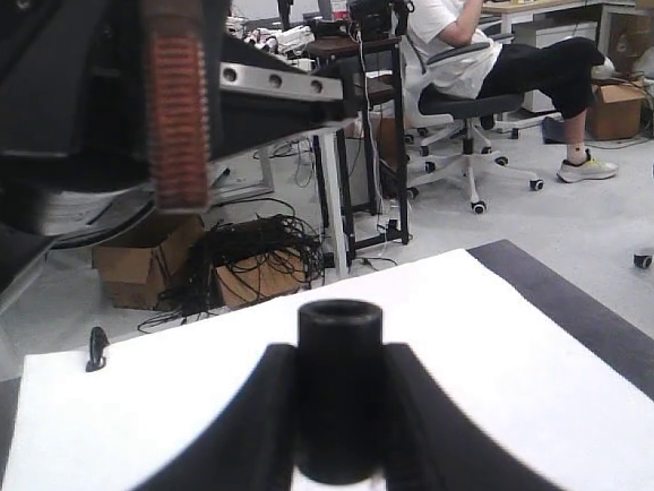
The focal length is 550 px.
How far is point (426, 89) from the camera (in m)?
2.439
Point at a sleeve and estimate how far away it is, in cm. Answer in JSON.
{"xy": [431, 15], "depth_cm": 218.0}
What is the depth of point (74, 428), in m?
0.584
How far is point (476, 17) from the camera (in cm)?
220.4
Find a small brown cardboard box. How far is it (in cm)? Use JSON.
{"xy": [137, 264], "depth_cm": 200.7}
